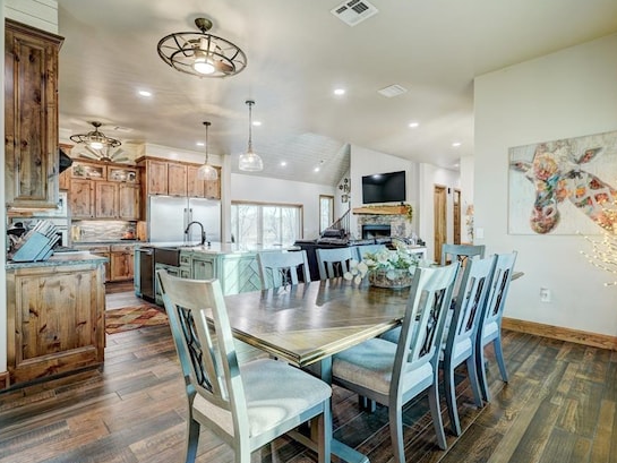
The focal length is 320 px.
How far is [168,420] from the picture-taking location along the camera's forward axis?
1.96 m

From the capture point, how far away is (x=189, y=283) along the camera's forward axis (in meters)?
1.06

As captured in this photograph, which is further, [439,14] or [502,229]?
[502,229]

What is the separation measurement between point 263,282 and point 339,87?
2885mm

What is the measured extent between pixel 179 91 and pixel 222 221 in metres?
3.98

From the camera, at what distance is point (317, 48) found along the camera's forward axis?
3124 mm

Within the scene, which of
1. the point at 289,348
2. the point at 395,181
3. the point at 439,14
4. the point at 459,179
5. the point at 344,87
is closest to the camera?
the point at 289,348

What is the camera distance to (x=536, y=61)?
129 inches

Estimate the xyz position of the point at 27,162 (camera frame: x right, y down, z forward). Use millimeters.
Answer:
(-2112, -521, 2527)

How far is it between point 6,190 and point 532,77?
15.8 ft

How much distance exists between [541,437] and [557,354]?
4.72 feet

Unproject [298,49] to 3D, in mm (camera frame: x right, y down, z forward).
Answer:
(-93, -1776, 3155)

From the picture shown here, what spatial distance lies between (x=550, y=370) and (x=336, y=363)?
2.03 meters

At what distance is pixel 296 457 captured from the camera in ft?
5.32

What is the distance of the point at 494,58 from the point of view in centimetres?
327

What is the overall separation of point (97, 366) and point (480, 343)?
2.97 metres

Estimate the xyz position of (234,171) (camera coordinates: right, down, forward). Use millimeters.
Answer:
(-2062, -1699, 9226)

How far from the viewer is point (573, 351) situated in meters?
2.85

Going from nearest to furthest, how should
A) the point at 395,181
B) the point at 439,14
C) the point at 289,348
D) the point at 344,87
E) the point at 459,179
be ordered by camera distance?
the point at 289,348 → the point at 439,14 → the point at 344,87 → the point at 395,181 → the point at 459,179

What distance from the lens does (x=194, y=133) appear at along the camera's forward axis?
619 cm

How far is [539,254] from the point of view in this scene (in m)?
3.29

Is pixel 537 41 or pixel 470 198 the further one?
pixel 470 198

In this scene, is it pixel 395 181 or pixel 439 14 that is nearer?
pixel 439 14
